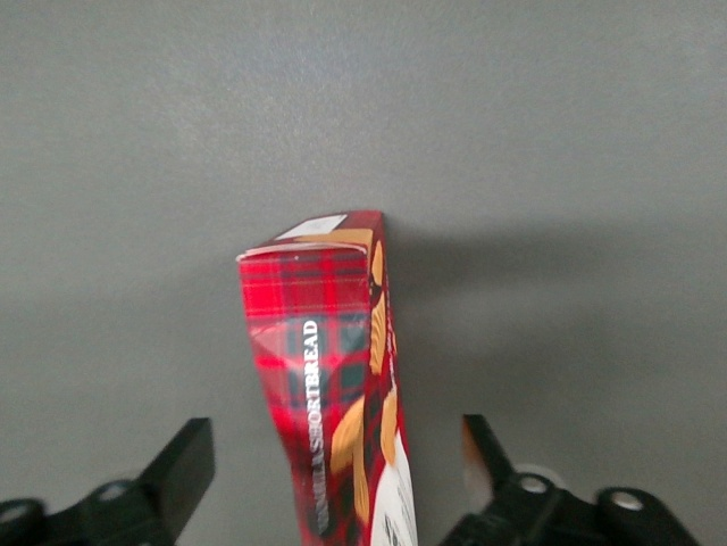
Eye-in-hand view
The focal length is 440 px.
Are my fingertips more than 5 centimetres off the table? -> Yes
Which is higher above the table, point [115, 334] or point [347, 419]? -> Point [347, 419]
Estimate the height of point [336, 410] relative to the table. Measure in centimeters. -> 11.1 centimetres
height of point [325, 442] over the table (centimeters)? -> 11.2 centimetres
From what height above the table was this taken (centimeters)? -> 23.5 centimetres
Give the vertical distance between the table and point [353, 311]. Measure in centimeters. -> 10.9 centimetres
